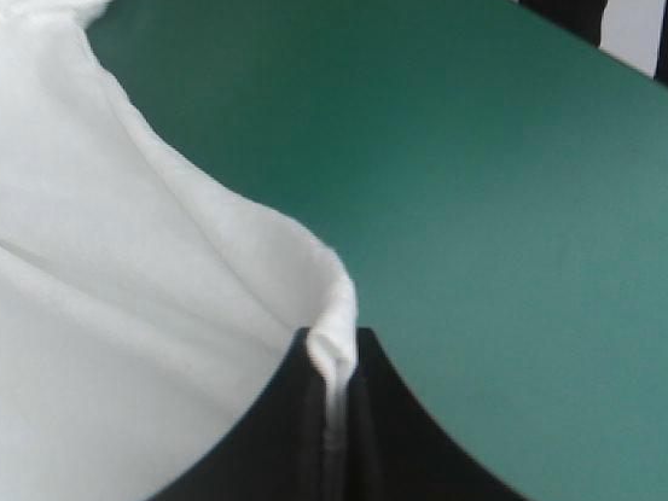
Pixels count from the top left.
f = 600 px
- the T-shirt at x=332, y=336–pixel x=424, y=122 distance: 0.286 m
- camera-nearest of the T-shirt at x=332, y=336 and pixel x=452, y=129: The T-shirt at x=332, y=336
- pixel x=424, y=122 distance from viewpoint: 0.376 m
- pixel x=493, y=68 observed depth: 0.387 m
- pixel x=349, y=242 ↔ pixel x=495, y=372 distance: 0.109 m
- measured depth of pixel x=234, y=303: 0.326 m
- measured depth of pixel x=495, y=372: 0.336 m
